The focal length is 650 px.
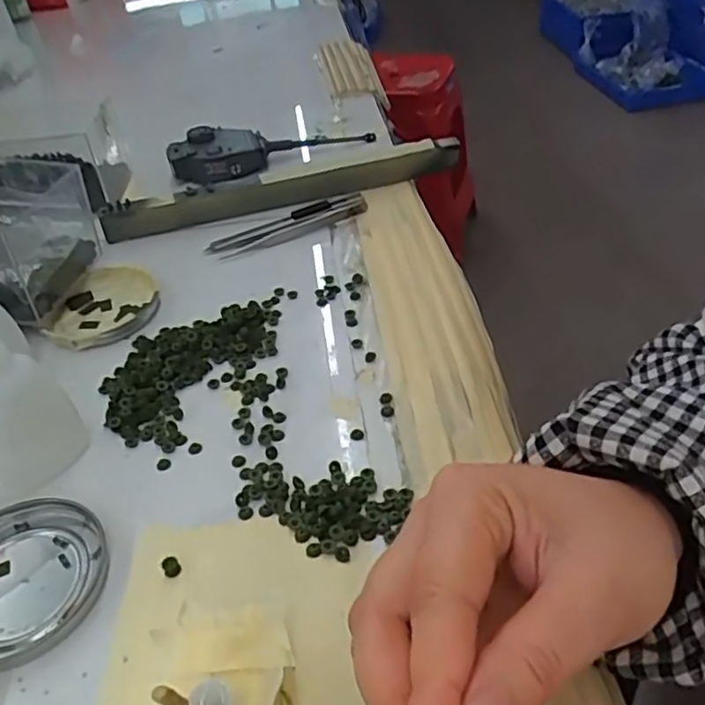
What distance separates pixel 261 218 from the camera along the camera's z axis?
1.724ft

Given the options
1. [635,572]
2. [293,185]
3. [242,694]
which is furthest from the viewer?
[293,185]

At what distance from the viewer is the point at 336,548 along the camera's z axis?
0.294 m

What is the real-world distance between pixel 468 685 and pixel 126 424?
259 mm

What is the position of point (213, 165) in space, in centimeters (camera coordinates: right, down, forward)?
(-12.1, -16.4, 57.1)

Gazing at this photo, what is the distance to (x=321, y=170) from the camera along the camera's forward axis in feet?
1.745

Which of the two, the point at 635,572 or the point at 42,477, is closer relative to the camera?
the point at 635,572

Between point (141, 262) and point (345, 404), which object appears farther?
point (141, 262)

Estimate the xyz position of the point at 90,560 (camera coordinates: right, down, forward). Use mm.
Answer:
(-121, 96, 302)

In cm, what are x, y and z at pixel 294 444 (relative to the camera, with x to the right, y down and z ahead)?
(-3.1, 4.9, 34.7)

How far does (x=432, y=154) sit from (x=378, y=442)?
0.298 m

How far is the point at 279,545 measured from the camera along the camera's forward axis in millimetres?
302

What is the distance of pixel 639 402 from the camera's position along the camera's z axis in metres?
0.278

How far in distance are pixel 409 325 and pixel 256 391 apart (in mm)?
101

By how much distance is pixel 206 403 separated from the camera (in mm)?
375

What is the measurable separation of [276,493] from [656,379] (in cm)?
20.9

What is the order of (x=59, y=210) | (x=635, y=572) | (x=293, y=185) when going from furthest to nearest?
(x=293, y=185), (x=59, y=210), (x=635, y=572)

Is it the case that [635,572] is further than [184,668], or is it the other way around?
[184,668]

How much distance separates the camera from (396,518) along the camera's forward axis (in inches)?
11.97

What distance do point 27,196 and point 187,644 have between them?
0.349 m

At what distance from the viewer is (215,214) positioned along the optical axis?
532 millimetres

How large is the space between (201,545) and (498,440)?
15.5 cm

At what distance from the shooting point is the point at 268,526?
310 millimetres
